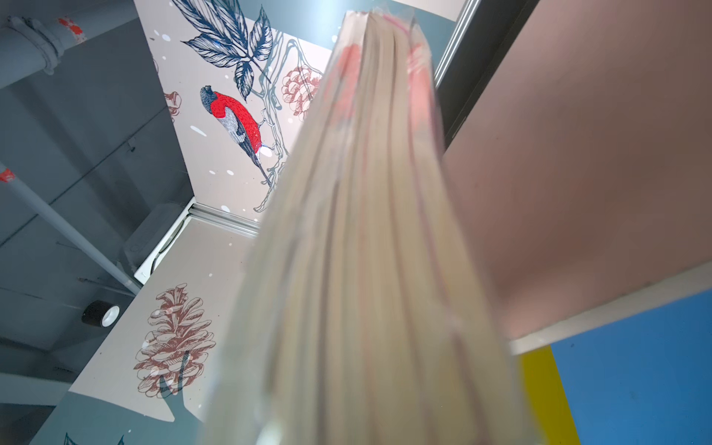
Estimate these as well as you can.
Input: quick q: the spot at pixel (151, 398) farther from cam than the spot at pixel (566, 411)?
(A) Yes
(B) No
Output: (A) Yes
Input: quick q: the spot at pixel (118, 391) farther from cam than the spot at pixel (165, 19)?
(A) No
(B) Yes
Output: (B) Yes
Input: quick q: the spot at pixel (646, 372) farther from cam than the spot at pixel (168, 375)?
(A) No
(B) Yes
Output: (A) No
Input: Tell me how far into the scene the spot at pixel (204, 220) sits, measured from the camera.
(A) 78.3cm
(B) 156.2cm
(C) 220.7cm
(D) 110.6cm
Output: (A) 78.3cm
Input: Give an estimate of the distance between the spot at pixel (204, 220) and the spot at pixel (165, 19).
(A) 49.8cm
(B) 73.5cm
Output: (A) 49.8cm
